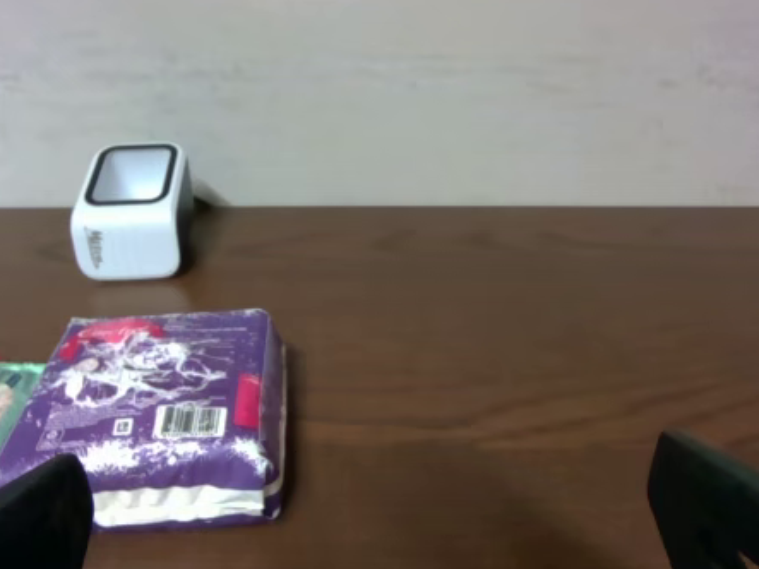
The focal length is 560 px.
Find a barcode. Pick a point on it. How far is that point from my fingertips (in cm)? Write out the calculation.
Where the fingertips would meet: pixel (355, 496), depth ≈ 9.5 cm
Barcode: pixel (184, 422), depth ≈ 25.4 cm
Forward = object depth - fingertip depth = 25.4 - 9.5 = 15.9 cm
Right of the fingertips ≈ -7.9 cm
Down from the fingertips ≈ 2.5 cm
Distance = √(forward² + right² + down²) = √(15.9² + (-7.9)² + 2.5²) = 17.9 cm
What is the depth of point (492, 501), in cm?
28.1
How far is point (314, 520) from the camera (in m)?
0.28
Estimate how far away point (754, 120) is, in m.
0.55
